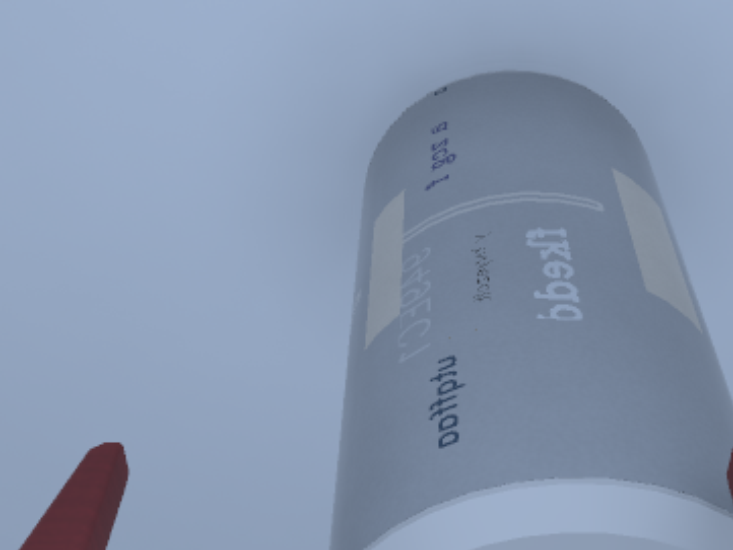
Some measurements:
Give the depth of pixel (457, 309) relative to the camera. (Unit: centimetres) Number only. 15.6
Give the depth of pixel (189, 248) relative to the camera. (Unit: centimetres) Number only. 25.3
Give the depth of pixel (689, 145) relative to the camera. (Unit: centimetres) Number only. 22.8
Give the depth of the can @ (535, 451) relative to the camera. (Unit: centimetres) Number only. 12.9
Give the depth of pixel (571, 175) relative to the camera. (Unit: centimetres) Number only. 18.2
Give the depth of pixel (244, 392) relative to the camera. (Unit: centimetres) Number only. 28.1
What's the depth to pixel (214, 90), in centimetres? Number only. 22.6
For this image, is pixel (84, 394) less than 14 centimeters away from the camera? No
